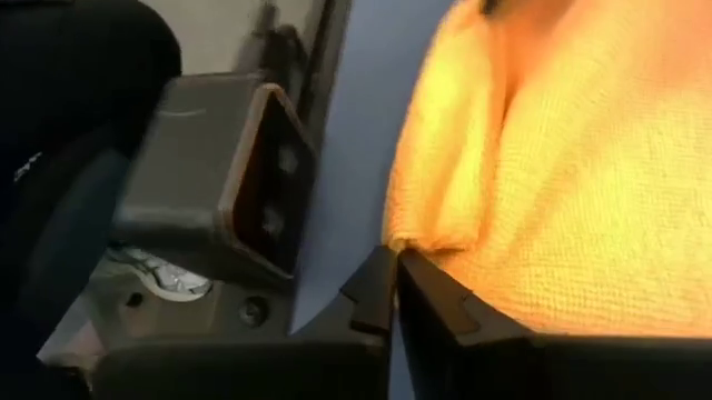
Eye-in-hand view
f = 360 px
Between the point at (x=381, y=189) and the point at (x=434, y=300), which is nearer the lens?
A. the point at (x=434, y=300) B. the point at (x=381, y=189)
A.
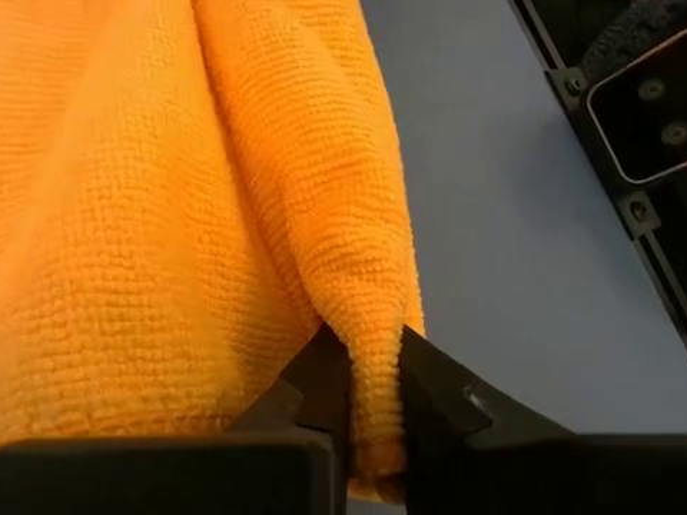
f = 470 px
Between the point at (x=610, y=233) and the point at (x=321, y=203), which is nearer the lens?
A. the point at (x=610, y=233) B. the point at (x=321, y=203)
B.
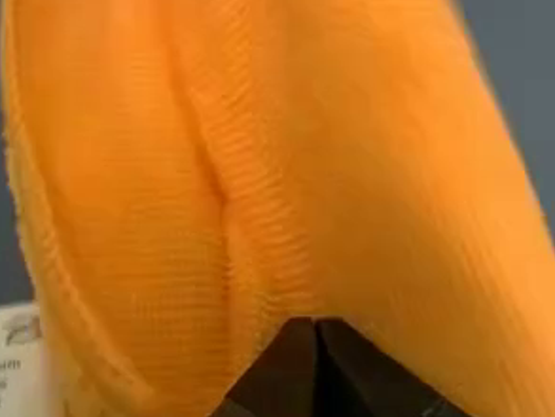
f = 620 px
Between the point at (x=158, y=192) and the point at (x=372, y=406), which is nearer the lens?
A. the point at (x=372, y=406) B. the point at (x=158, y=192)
A.
